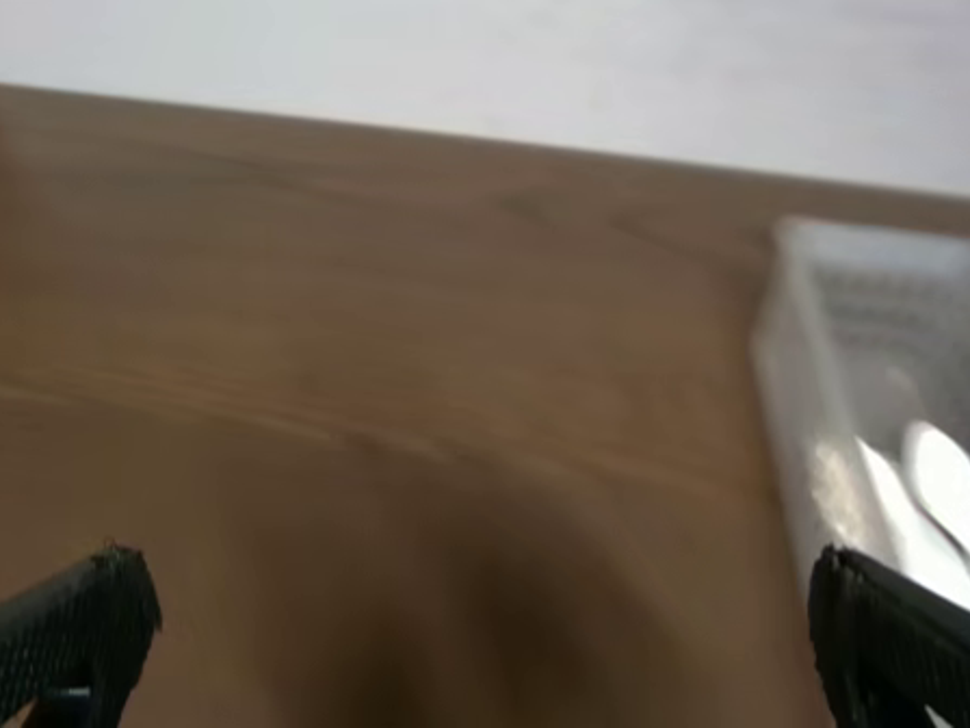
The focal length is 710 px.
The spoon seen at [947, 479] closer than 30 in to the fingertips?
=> Yes
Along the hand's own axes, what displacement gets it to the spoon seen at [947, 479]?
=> 9.8 in to the right, then 6.1 in down, then 8.9 in forward
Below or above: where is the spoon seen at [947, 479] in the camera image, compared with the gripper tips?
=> Above
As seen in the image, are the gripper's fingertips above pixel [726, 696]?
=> Yes
